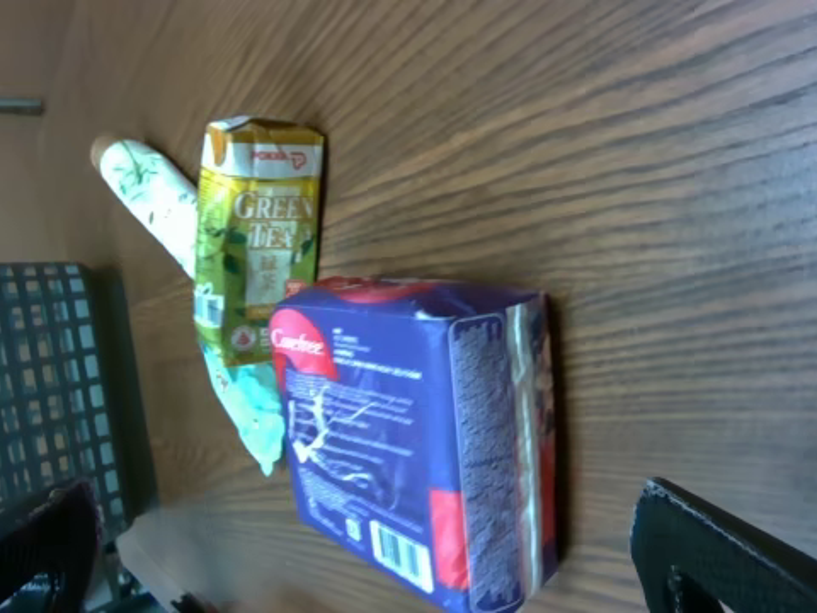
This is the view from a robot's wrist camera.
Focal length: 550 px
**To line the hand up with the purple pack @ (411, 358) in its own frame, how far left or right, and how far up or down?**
right: 0.6 in, down: 1.0 in

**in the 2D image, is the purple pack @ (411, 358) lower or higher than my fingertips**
higher

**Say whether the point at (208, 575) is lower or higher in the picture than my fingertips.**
lower

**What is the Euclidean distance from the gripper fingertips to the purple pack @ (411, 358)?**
3.8 in

